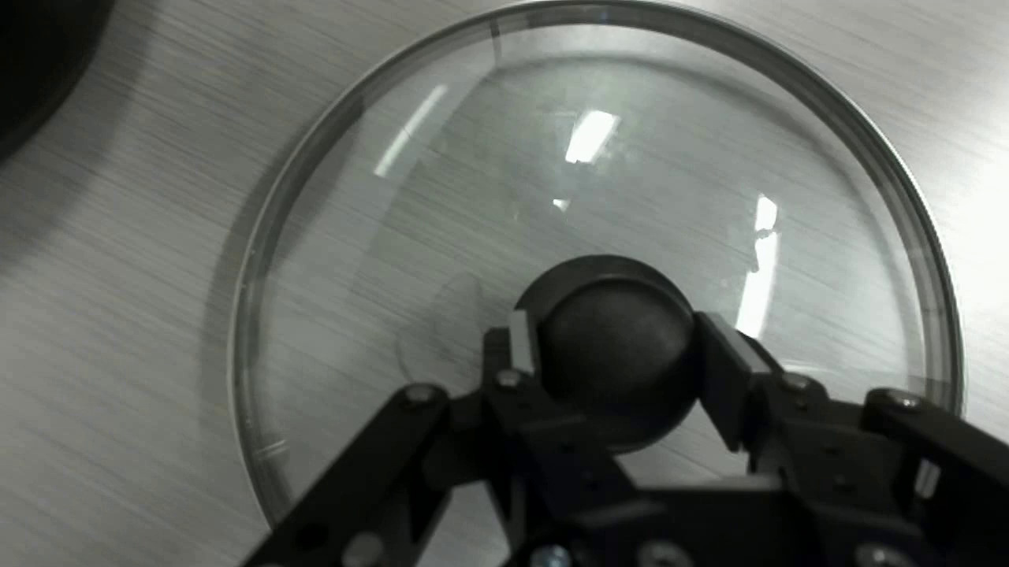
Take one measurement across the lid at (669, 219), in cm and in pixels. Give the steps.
Physical size ≈ 24.7 cm
Endpoints: (238, 289), (912, 180)
Size in pixels = √((912 − 238)² + (289 − 180)²) = 683 px
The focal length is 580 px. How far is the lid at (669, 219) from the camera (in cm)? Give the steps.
Depth = focal length × physical size ÷ size in pixels = 580 × 24.7 ÷ 683 = 21.0 cm
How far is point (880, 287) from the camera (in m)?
0.205
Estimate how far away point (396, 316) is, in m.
0.219
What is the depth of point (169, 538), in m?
0.222
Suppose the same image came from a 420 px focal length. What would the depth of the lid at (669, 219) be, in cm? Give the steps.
Depth = focal length × physical size ÷ size in pixels = 420 × 24.7 ÷ 683 = 15.2 cm
